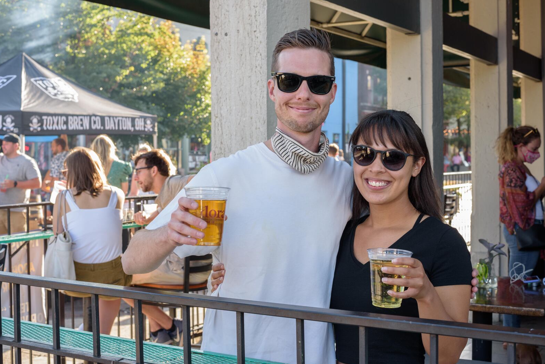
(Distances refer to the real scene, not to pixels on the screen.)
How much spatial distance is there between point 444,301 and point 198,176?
3.14 ft

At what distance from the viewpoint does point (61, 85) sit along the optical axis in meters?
10.4

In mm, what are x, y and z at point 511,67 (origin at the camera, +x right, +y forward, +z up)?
(3291, 7881, 1574)

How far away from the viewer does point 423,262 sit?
191 cm

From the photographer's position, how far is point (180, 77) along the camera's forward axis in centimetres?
2752

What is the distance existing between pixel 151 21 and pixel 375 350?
25.9 m

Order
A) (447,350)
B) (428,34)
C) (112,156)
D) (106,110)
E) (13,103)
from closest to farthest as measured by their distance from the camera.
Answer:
(447,350)
(428,34)
(112,156)
(13,103)
(106,110)

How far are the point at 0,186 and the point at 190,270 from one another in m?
4.67

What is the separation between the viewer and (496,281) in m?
4.87

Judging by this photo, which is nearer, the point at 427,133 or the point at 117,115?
the point at 427,133

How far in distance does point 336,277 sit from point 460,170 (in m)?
41.1

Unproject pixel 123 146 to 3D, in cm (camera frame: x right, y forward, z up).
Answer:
(-698, 2678, 165)

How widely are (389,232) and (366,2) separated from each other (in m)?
2.65

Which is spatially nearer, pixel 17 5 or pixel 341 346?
pixel 341 346

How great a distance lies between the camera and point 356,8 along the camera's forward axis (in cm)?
410

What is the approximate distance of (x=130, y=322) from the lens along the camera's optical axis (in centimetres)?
627

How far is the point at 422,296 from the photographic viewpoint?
64.4 inches

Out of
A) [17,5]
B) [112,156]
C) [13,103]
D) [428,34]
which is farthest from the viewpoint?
[17,5]

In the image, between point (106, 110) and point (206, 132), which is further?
point (206, 132)

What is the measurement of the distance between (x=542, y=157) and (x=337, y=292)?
10.1 m

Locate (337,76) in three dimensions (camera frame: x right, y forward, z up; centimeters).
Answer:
(392, 3459, 636)

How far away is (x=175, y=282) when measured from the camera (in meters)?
5.10

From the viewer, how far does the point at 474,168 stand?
7940mm
